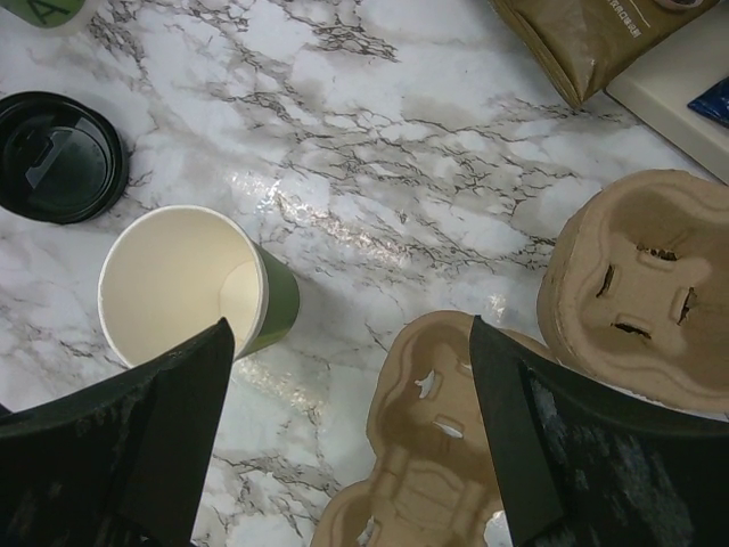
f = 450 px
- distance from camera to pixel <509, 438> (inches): 4.4
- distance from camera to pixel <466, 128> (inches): 12.4
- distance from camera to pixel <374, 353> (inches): 12.2
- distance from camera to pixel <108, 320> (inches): 8.8
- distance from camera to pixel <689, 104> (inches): 10.5
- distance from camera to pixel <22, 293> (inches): 14.0
